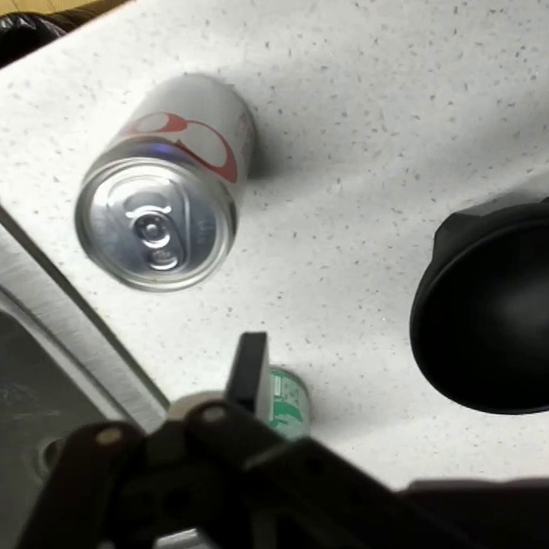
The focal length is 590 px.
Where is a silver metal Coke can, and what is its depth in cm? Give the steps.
Location: (162, 189)
Endpoints: (95, 162), (240, 200)
Span in pixels = sqrt((240 - 95)^2 + (200 - 162)^2) = 150 px
Physical span: about 5.0 cm
Distance from the camera = focal length * physical span / span in pixels = 590 * 5.0 / 150 = 19.7 cm
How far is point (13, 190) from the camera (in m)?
0.312
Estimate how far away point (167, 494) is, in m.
0.100
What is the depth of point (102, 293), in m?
0.349
